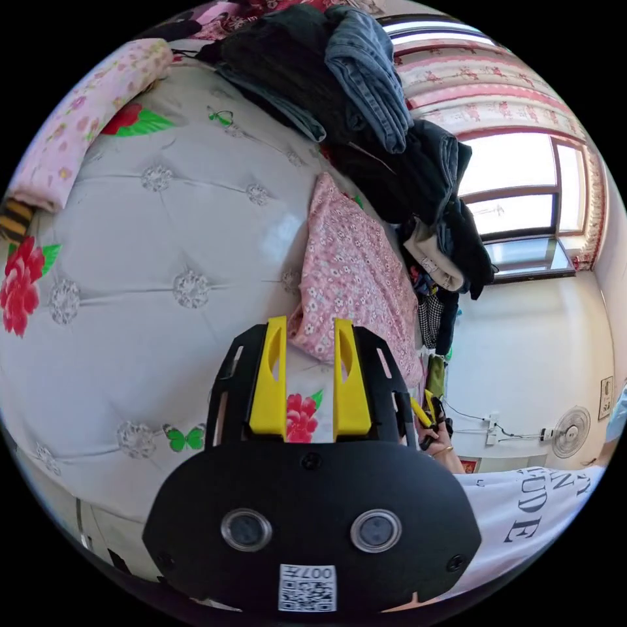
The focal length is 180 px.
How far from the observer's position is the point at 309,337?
0.214 m

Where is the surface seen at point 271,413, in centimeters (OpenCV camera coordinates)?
(-1.7, 3.7, 6.5)

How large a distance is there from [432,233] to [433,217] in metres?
0.067

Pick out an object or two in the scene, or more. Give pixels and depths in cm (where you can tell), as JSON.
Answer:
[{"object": "pink floral jacket", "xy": [353, 274], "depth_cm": 30.9}, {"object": "white printed shirt", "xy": [530, 509]}, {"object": "quilted bed cover", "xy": [163, 261], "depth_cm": 12.6}]

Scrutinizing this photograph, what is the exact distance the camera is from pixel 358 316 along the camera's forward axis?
304mm

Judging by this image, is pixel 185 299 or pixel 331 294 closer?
pixel 185 299

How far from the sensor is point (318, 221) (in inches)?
10.58

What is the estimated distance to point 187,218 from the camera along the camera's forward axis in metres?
0.141

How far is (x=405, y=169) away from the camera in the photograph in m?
0.370

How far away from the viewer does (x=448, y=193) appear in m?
0.408

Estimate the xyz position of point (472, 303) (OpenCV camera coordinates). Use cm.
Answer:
(190.0, -19.3, 175.3)

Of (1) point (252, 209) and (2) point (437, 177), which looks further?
(2) point (437, 177)

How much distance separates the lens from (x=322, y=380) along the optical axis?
24.9 cm

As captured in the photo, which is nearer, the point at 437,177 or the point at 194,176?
the point at 194,176

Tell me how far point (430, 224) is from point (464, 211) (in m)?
0.149

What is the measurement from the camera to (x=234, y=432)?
57 mm

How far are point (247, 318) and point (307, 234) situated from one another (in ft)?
0.550

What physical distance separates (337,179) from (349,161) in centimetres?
6.5
